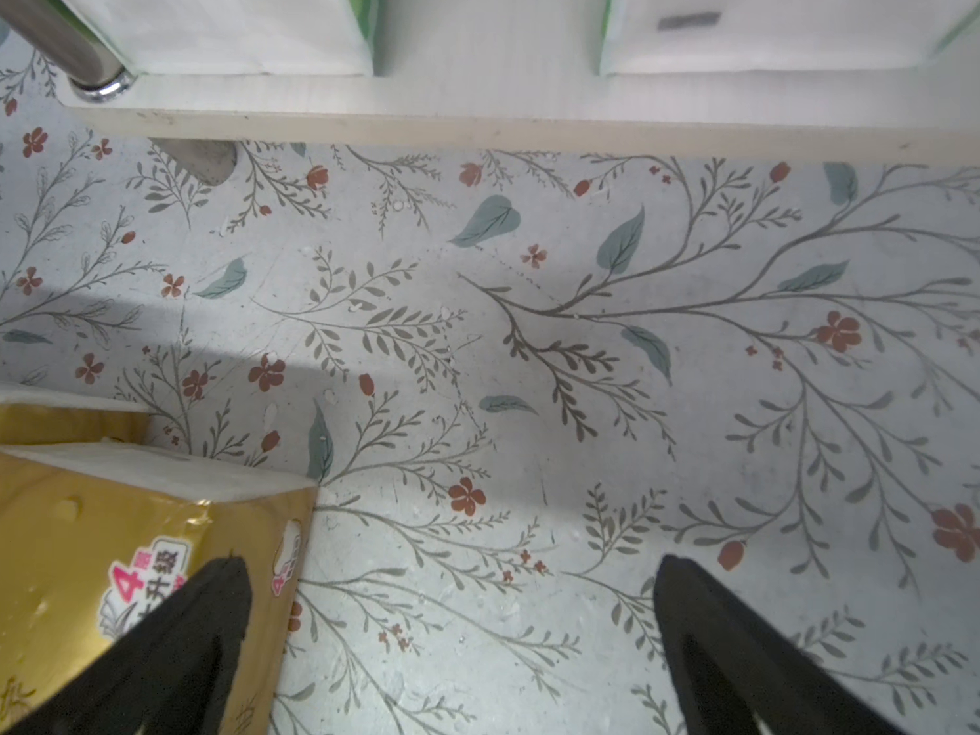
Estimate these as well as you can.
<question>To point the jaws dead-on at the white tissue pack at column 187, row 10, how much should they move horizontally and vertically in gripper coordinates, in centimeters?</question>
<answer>left 8.0; up 11.0</answer>
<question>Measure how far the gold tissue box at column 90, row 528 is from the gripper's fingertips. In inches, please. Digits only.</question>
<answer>4.4</answer>
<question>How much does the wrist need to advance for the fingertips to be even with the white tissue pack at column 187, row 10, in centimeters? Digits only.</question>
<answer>9.4</answer>
